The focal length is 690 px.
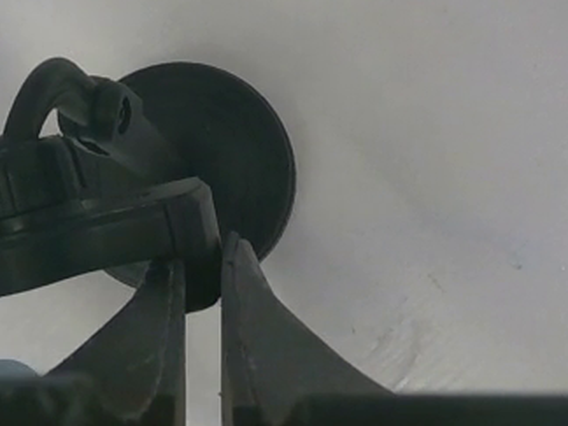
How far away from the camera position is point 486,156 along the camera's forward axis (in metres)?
0.325

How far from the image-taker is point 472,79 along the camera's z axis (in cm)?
32.8

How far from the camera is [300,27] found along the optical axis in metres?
0.335

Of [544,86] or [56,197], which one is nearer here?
[56,197]

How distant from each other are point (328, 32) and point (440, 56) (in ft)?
0.178

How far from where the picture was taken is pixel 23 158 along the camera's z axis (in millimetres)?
133

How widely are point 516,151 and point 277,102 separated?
11.2cm

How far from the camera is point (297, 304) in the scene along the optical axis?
325 mm

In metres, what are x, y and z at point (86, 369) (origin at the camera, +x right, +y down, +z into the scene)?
(-0.024, 0.019, 0.081)

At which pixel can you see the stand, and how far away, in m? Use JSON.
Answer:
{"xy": [62, 220], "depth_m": 0.133}

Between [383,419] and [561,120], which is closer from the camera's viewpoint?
[383,419]

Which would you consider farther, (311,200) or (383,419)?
(311,200)

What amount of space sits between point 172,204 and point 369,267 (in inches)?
7.96

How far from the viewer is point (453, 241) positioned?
0.323m

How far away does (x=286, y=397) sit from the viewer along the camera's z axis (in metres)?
0.072

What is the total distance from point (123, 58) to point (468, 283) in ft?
0.651

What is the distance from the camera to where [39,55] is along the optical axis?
0.342 metres

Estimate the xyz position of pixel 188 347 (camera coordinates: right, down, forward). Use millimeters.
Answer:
(-46, 64, 326)
